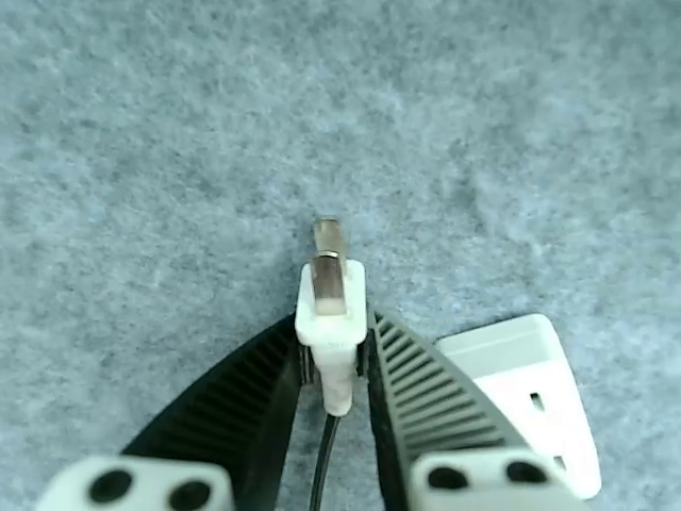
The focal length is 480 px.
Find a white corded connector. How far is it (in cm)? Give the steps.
Location: (332, 293)
Opposite edges: (296, 317), (366, 317)
Apparent span = 366 - 296 = 70 px
Real span: about 1.6 cm
Distance from the camera = focal length * real span / apparent span = 480 * 1.6 / 70 = 11.0 cm
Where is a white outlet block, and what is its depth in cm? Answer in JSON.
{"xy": [514, 359], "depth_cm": 11.5}
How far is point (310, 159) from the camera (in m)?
0.103
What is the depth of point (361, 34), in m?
0.092
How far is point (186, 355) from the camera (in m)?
0.129
